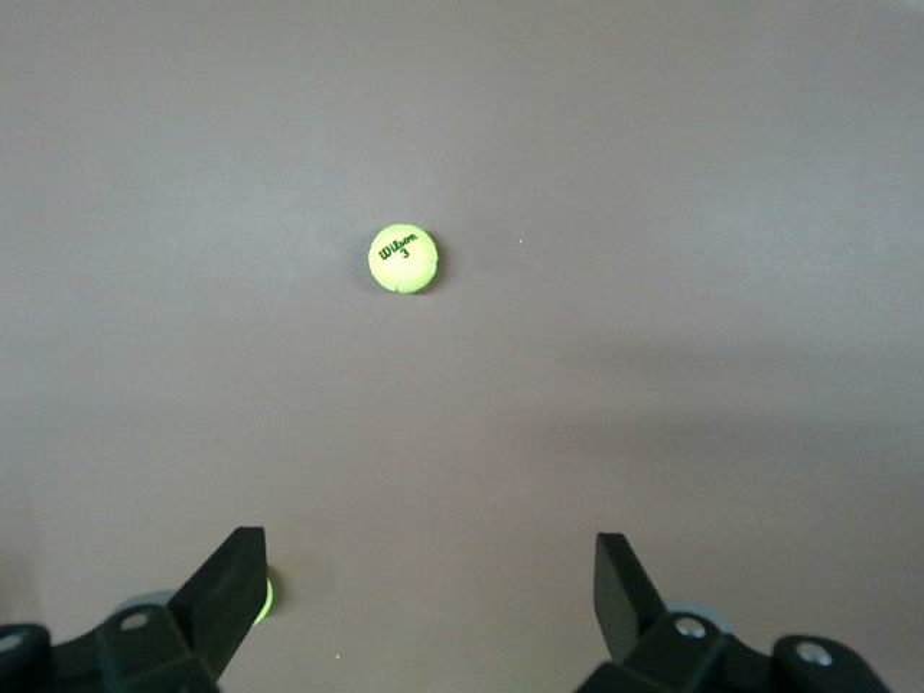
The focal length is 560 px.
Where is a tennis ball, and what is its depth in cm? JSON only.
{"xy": [402, 253], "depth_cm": 53.9}
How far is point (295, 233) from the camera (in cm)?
60.1
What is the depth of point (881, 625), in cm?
63.5
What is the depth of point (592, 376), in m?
0.610
